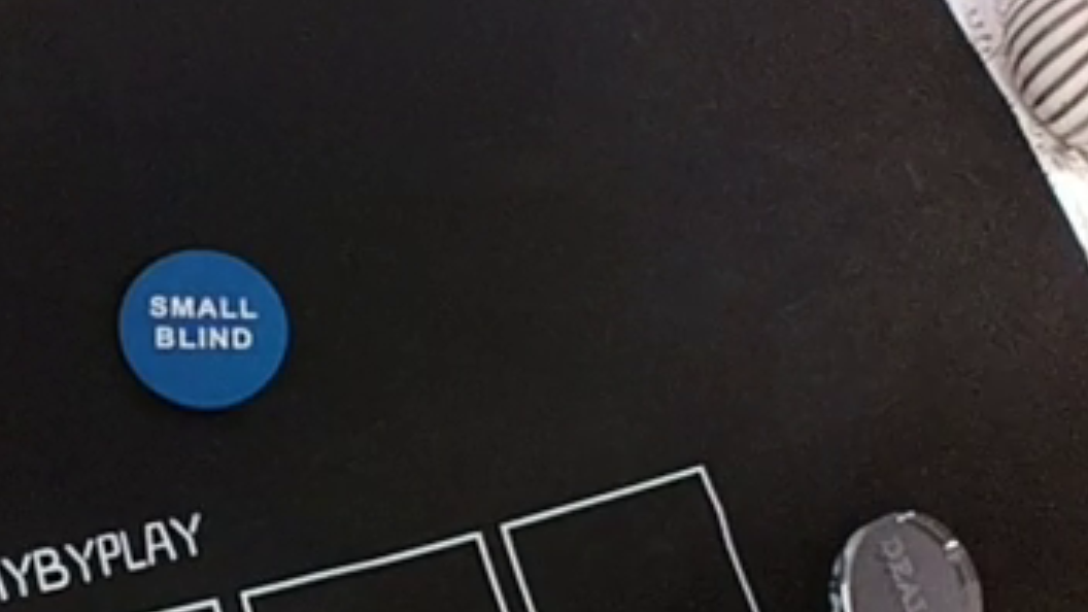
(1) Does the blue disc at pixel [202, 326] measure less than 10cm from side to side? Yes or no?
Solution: yes
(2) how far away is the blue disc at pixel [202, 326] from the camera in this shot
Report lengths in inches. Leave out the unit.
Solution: 11.7
